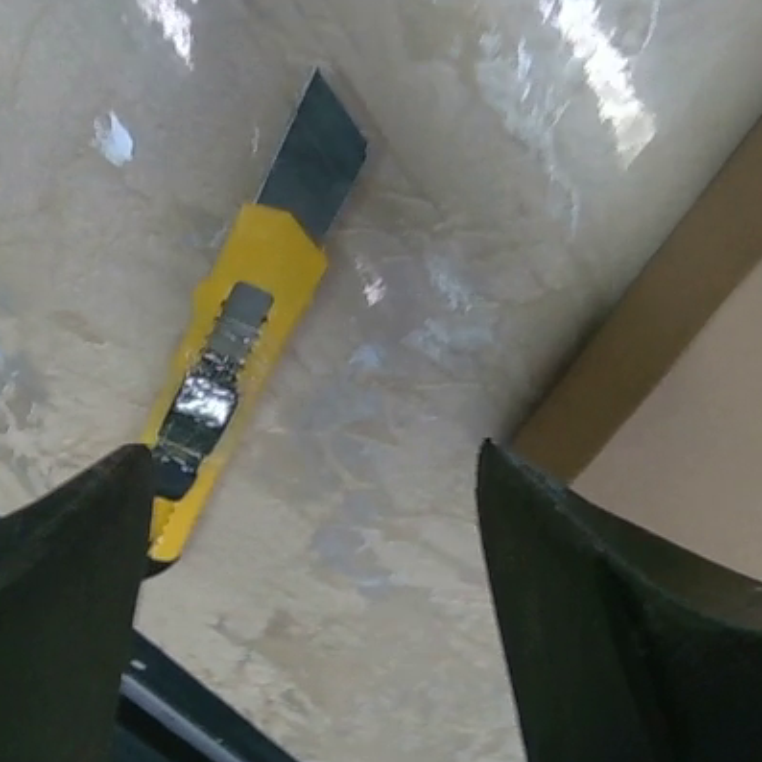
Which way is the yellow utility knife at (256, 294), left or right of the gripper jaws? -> Left
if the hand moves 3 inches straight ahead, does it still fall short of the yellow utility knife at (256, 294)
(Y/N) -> N
